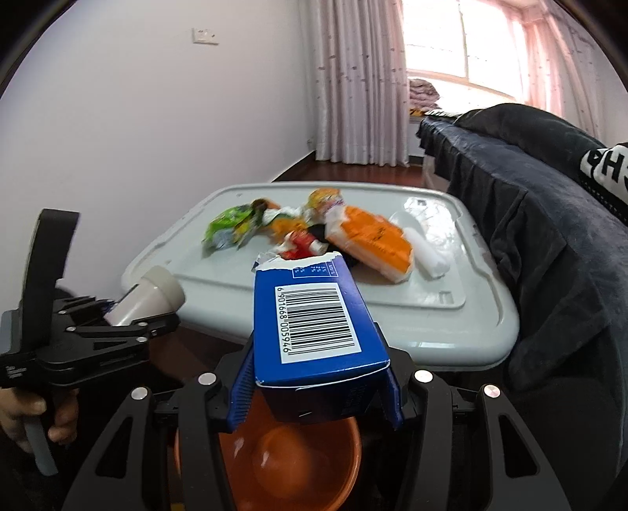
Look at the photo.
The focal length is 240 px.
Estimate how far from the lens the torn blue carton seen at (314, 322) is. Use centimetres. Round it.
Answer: 9 centimetres
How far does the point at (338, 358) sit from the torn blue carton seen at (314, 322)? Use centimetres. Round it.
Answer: 2 centimetres
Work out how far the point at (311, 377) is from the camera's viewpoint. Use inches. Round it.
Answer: 3 inches
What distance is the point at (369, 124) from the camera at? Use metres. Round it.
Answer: 1.70 metres
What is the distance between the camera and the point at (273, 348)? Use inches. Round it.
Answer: 3 inches
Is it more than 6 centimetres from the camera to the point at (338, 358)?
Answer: yes
